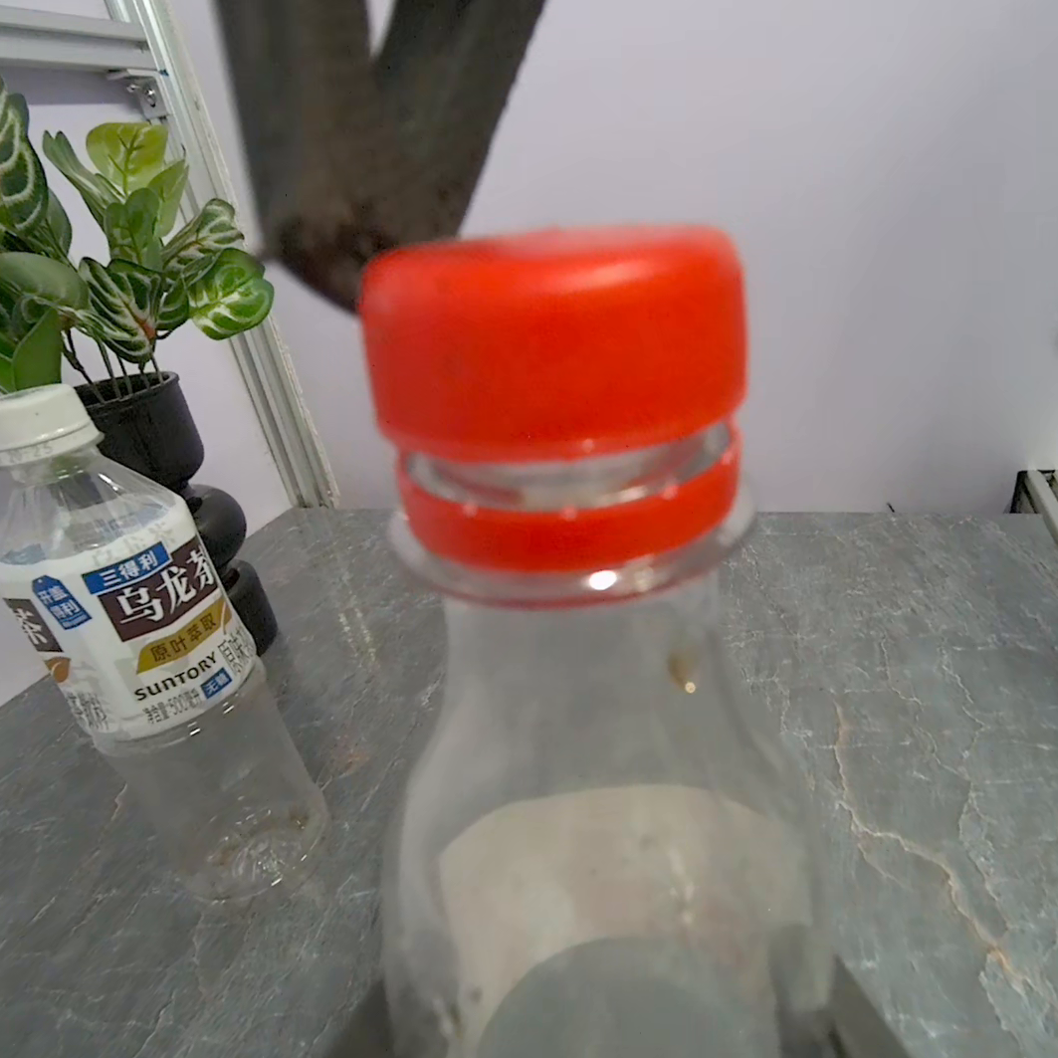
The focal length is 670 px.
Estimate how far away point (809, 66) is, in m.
0.47
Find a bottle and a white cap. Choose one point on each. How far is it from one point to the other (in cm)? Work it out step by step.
Bottle: at (103, 568), depth ≈ 22.4 cm
White cap: at (36, 423), depth ≈ 21.6 cm
Offset across the image ≈ 4.7 cm
Depth offset = 22.4 - 21.6 = 0.8 cm
Total distance = sqrt(offset across the image^2 + depth offset^2) = sqrt(4.7^2 + 0.8^2) = 4.8 cm
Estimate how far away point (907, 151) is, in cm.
47.8
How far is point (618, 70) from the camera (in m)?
0.50
